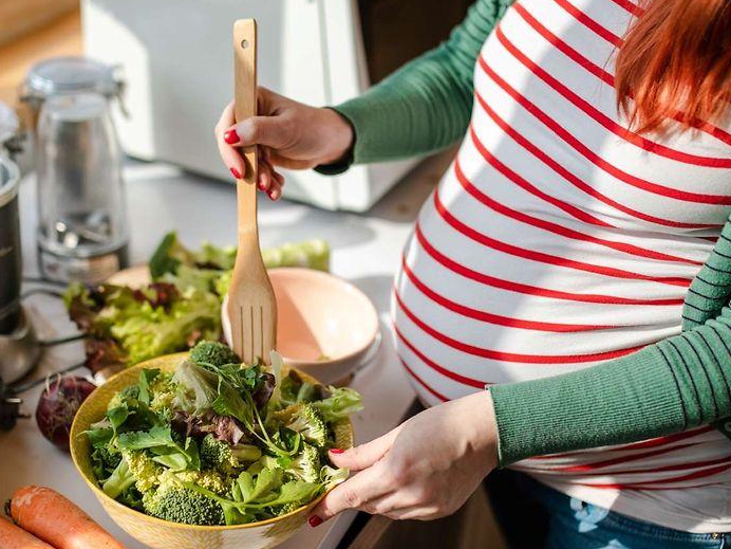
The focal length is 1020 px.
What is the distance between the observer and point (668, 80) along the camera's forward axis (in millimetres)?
797

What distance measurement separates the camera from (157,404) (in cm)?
88

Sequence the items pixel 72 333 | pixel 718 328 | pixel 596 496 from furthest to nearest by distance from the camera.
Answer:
pixel 72 333 > pixel 596 496 > pixel 718 328

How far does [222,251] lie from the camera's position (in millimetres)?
1253

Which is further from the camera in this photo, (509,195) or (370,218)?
(370,218)

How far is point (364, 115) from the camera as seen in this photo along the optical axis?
106 cm

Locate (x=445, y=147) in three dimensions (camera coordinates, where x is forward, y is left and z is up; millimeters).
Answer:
(1155, -89, 142)

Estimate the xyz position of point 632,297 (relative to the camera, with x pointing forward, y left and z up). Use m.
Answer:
(0.89, -0.23, -0.02)

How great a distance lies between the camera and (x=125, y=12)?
1.42 metres

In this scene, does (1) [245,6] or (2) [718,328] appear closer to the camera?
(2) [718,328]

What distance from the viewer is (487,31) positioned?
1.07 meters

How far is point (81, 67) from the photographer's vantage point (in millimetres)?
1312

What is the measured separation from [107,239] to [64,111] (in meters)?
0.17

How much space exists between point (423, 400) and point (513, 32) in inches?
14.7

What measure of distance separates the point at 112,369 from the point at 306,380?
24 centimetres

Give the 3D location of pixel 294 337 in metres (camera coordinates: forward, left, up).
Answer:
(1.19, 0.08, -0.07)

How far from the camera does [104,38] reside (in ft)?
4.78

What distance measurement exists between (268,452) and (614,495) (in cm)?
33

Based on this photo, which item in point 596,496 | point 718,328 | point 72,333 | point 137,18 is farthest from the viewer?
point 137,18

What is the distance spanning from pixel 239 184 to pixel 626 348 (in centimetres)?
38

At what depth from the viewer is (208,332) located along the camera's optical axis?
1120mm

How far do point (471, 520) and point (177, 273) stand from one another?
1.88 feet

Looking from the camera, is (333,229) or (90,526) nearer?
(90,526)
